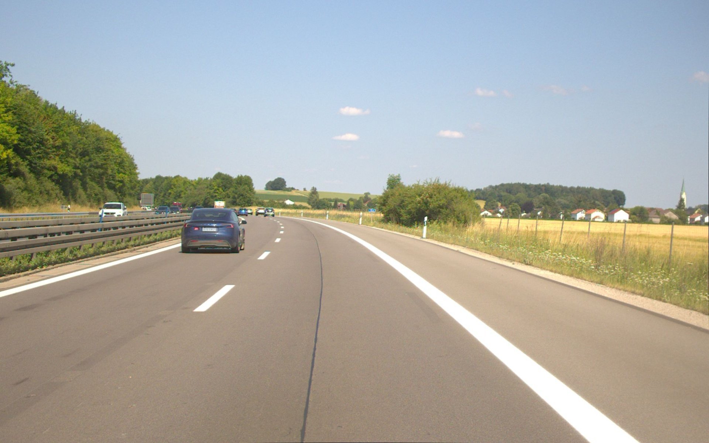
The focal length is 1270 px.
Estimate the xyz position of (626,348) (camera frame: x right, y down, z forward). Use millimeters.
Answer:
(2947, 1402, 13597)

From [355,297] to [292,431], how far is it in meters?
11.9

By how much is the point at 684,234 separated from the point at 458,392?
72.9ft

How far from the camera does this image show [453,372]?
37.6ft

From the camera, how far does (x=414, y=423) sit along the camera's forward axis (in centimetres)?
874

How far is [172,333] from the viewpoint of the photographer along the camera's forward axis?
14.9 metres

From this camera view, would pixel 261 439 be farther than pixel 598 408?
No

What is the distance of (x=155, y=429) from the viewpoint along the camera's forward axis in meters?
8.52

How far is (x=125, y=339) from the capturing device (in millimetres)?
14090

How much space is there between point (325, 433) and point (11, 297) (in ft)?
42.0

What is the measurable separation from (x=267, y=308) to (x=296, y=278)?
7.36 m

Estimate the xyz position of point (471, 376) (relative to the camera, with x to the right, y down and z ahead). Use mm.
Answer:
(1056, 1407, 11240)

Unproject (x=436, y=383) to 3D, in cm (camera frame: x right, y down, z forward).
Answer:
(71, 140, 1073)

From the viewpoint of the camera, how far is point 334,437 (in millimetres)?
8223

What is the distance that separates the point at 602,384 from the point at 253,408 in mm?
3150

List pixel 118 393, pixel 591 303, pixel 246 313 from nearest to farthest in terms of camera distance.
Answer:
1. pixel 118 393
2. pixel 246 313
3. pixel 591 303

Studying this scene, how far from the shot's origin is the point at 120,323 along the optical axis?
52.4 feet

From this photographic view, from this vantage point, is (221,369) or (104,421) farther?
(221,369)

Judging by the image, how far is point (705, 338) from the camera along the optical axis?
1457cm

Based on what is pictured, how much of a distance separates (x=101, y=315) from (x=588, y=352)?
7.08 m

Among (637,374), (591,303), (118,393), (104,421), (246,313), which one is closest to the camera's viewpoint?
(104,421)

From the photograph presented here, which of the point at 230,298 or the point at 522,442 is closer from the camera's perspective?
the point at 522,442

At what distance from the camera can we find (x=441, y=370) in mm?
11492
